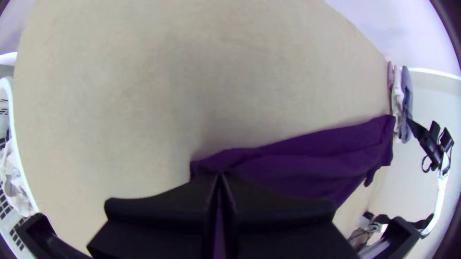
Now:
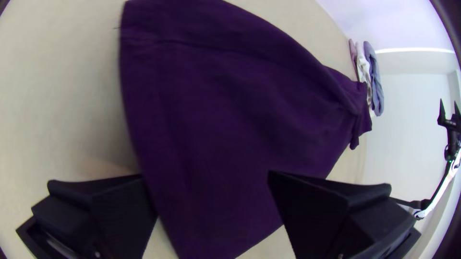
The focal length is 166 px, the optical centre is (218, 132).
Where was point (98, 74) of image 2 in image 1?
[163, 182]
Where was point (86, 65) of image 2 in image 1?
[153, 176]
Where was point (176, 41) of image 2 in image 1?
[217, 159]
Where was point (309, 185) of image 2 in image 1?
on the gripper
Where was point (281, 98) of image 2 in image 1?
[292, 180]
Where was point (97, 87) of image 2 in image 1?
[164, 189]
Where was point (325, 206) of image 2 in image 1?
on the gripper
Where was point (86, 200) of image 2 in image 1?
on the gripper
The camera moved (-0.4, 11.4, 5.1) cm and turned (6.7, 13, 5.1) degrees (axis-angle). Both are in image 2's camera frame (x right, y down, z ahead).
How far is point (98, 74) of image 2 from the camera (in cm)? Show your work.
Same point in image 1: (163, 182)
Lens distortion: too large to triangulate
Depth ≈ 8.4 cm
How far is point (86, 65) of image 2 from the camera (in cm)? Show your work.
Same point in image 1: (153, 176)
Lens distortion: too large to triangulate
Depth ≈ 7.8 cm
